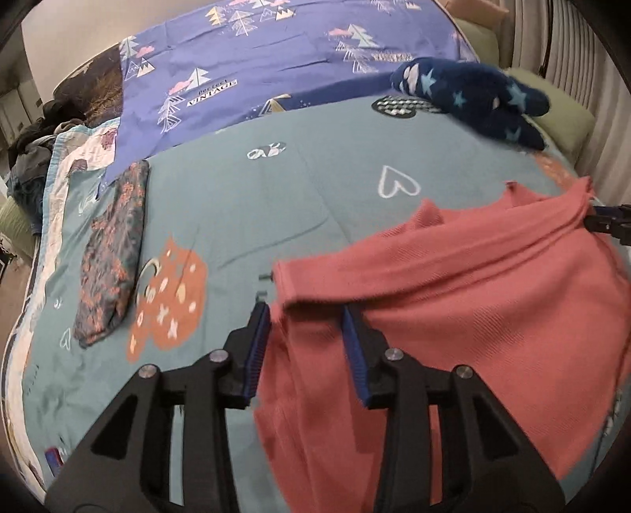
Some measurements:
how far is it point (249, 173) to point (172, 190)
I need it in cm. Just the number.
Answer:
14.8
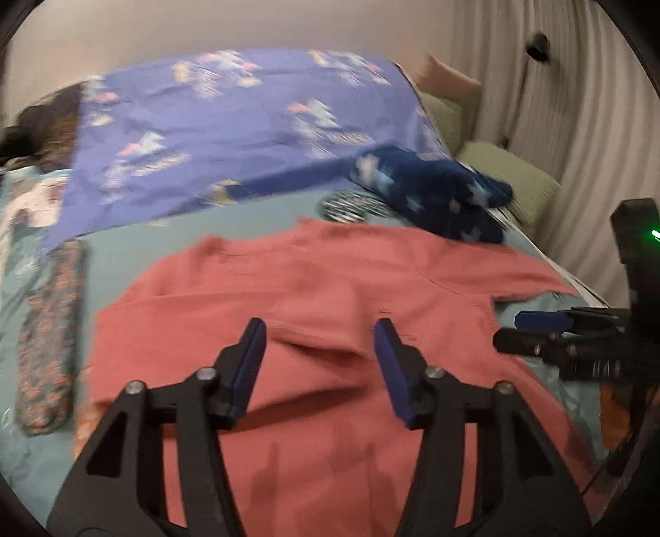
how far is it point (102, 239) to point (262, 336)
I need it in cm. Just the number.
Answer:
44.5
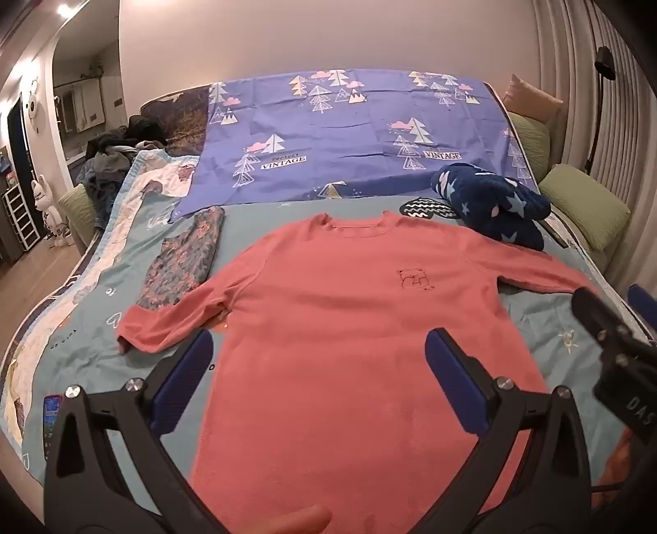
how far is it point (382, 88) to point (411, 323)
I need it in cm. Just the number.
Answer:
110.4
